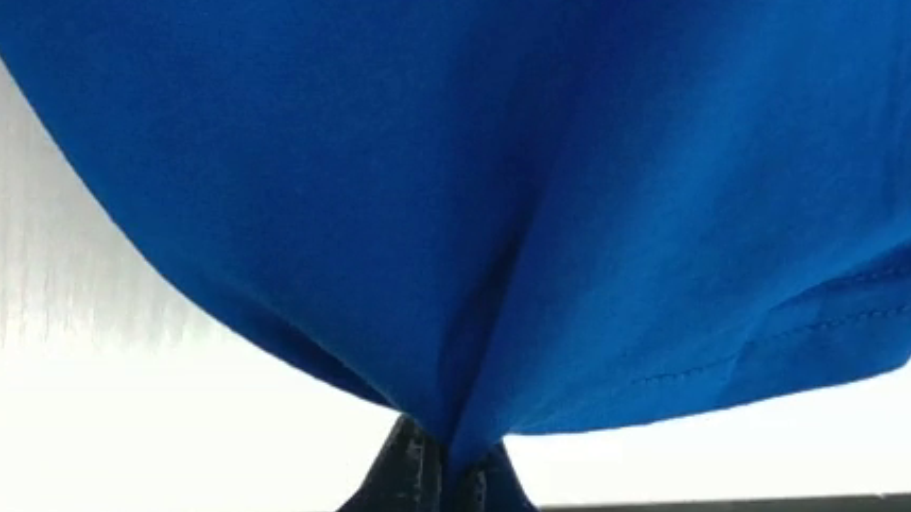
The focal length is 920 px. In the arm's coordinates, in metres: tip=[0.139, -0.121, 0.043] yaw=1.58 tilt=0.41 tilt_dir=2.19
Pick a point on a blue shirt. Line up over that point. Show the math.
Blue shirt: pixel (553, 92)
Where the gripper would land: (390, 333)
Offset right in the picture ≈ 0.024 m
Offset up in the picture ≈ 0.050 m
Picture right, in the arm's axes = (cos(yaw), sin(yaw)) = (cos(1.58), sin(1.58)) = (-0.009, 1.000)
Picture up, in the arm's axes = (-sin(yaw), cos(yaw)) = (-1.000, -0.009)
Move = offset right × picture right + offset up × picture up = 0.024 × (-0.009, 1.000) + 0.050 × (-1.000, -0.009) = (-0.050, 0.024) m
New position = tip + move = (0.139, -0.121) + (-0.050, 0.024) = (0.089, -0.097) m
Length of the move = √((-0.050)² + 0.024²) = 0.055 m
Lined up before moving (within 0.02 m)? 0.055 ≥ 0.02, so no
